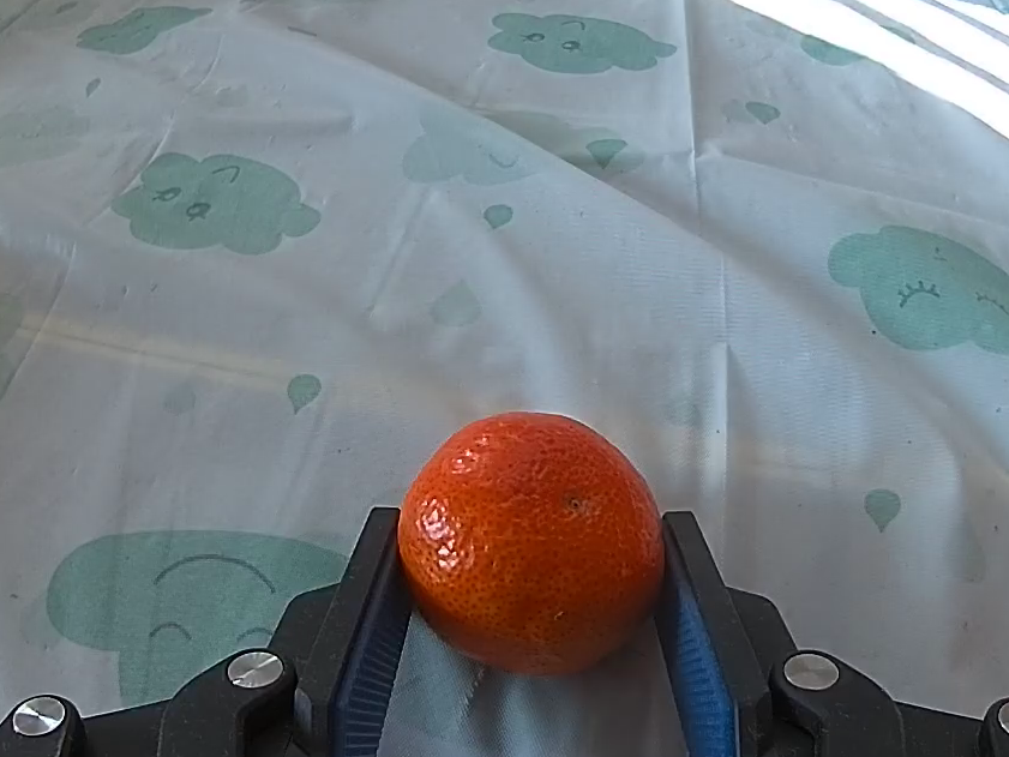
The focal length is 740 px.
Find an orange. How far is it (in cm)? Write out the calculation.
Pixel: (526, 530)
Edge pixels: (398, 543), (661, 543)
Size in pixels = 661 - 398 = 263 px
True size ≈ 3.8 cm
Distance = focal length · true size / size in pixels = 740 · 3.8 / 263 = 10.7 cm
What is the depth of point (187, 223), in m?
0.184
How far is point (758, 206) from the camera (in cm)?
18.6
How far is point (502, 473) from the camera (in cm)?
10.3
